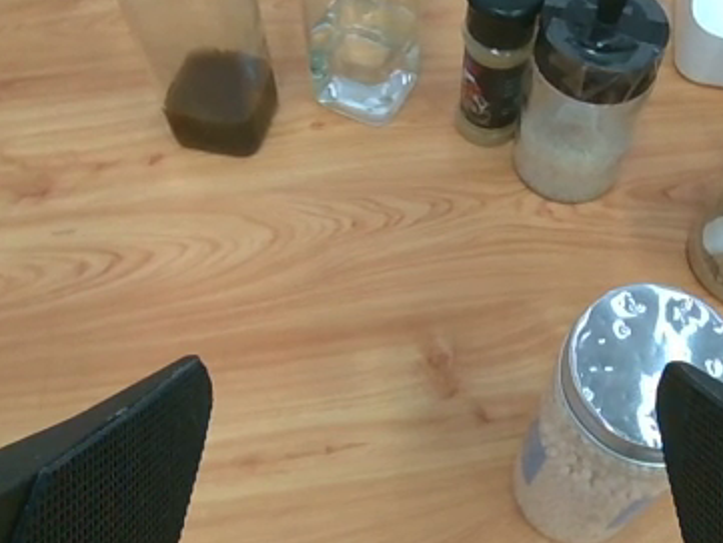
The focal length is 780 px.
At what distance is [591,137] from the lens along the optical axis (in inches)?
15.31

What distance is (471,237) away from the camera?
1.422ft

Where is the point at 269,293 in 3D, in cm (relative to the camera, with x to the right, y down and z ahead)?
(-4.8, 1.2, 42.4)

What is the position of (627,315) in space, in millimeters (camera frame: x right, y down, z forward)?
(85, 14, 243)

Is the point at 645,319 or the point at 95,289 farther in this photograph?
the point at 95,289

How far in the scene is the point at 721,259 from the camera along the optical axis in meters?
0.386

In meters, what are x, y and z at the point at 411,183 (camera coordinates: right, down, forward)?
(0.030, -0.051, 0.453)

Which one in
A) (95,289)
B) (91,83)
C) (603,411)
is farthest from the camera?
(91,83)

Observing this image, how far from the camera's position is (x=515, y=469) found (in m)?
0.359

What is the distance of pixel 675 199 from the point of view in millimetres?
438

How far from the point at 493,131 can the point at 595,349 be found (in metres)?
0.236

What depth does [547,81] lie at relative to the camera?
0.372 m

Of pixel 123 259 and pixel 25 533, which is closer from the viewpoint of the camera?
pixel 25 533

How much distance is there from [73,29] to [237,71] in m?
0.167

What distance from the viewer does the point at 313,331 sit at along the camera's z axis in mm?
412

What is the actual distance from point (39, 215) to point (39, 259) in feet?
0.095

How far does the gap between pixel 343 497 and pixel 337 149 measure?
20.4 centimetres

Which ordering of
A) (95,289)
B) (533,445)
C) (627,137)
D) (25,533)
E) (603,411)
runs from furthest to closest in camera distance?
1. (95,289)
2. (627,137)
3. (533,445)
4. (603,411)
5. (25,533)

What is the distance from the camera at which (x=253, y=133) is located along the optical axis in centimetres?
45.3

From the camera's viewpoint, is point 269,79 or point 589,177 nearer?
point 589,177

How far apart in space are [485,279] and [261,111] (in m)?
0.160

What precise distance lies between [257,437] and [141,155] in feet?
0.619

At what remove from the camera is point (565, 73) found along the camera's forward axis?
35.7cm
